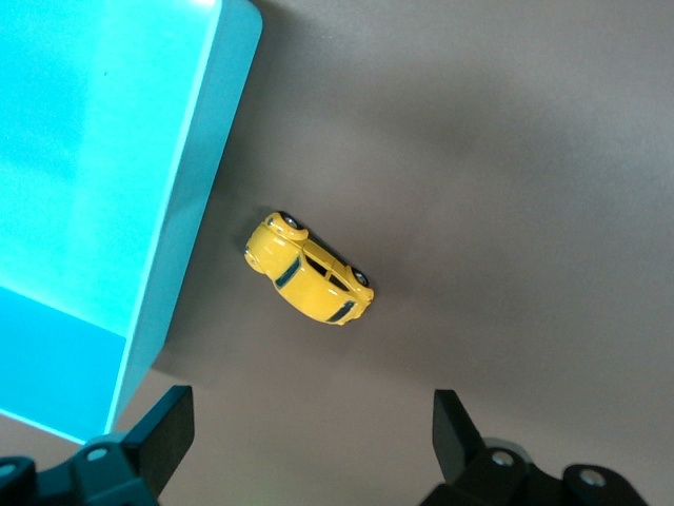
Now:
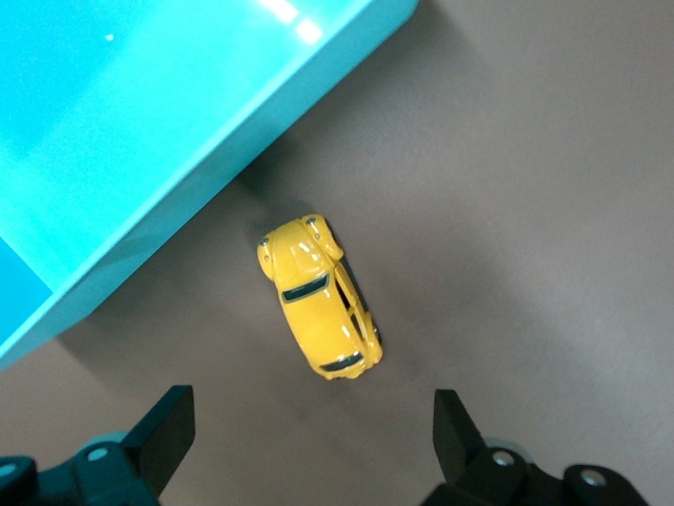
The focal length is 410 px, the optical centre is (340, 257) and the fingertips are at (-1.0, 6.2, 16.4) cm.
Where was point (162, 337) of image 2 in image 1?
[217, 341]
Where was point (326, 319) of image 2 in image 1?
[312, 289]
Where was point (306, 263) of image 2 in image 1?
[281, 253]
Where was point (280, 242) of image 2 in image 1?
[257, 247]
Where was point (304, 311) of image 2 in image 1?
[294, 289]
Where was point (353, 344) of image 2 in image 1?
[341, 297]
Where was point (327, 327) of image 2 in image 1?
[315, 294]
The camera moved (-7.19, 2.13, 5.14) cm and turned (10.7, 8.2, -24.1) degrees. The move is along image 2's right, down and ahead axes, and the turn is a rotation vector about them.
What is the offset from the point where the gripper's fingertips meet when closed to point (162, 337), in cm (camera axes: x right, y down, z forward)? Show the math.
Same point in image 1: (217, 341)
Lens distortion: small
Corrected for the turn = (217, 341) rotated by (-10.7, -8.2, 24.1) degrees = (100, 352)
Parallax in x = 100 - 162 = -62 px
Pixels from centre = 100 - 340 = -240 px
Depth = (focal length · move right - pixels from centre · move ahead) / parallax = (410 · (-7.19) - (-240) · 5.14) / (-62) = (-2947.9 - (-1233.6)) / (-62) = -1714.3 / (-62) = 27.6 cm
Right of the camera = (x - centre x) · depth / focal length = (162 - 340) · 27.6 / 410 = -12.0 cm
Down from the camera = (y - centre y) · depth / focal length = (337 - 257) · 27.6 / 410 = 5.4 cm
Offset = (right, down, depth) - fingertips = (-12.0, 5.4, 27.6) - (-1.0, 6.2, 16.4) = (-11.0, -0.8, 11.2) cm
If I closed now, would that point be between the fingertips? no
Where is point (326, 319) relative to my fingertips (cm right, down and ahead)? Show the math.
Same point in image 1: (312, 289)
Lens distortion: small
Corrected for the turn = (312, 289) rotated by (-10.7, -8.2, 24.1) degrees = (224, 340)
Parallax in x = 224 - 326 = -102 px
Pixels from centre = 224 - 340 = -116 px
Depth = (focal length · move right - pixels from centre · move ahead) / parallax = (410 · (-7.19) - (-116) · 5.14) / (-102) = (-2947.9 - (-596.24)) / (-102) = -2351.66 / (-102) = 23.1 cm
Right of the camera = (x - centre x) · depth / focal length = (326 - 340) · 23.1 / 410 = -0.8 cm
Down from the camera = (y - centre y) · depth / focal length = (319 - 257) · 23.1 / 410 = 3.5 cm
Offset = (right, down, depth) - fingertips = (-0.8, 3.5, 23.1) - (-1.0, 6.2, 16.4) = (0.2, -2.7, 6.7) cm
If I closed now, would that point be between the fingertips? no
